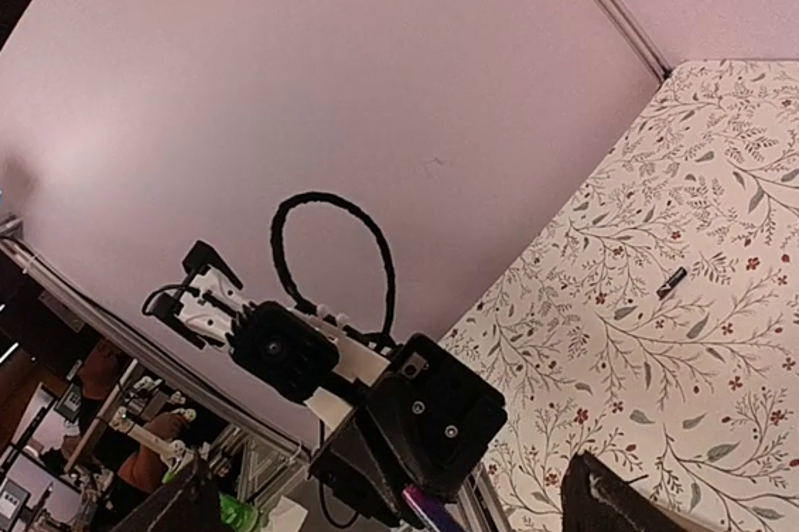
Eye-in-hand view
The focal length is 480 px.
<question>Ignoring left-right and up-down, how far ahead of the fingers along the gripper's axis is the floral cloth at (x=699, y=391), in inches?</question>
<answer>8.4 in.</answer>
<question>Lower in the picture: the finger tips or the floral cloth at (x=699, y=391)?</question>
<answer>The finger tips.</answer>
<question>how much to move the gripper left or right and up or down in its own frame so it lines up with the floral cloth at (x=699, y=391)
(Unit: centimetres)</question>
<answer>Right by 30.0 cm and down by 20.5 cm.</answer>
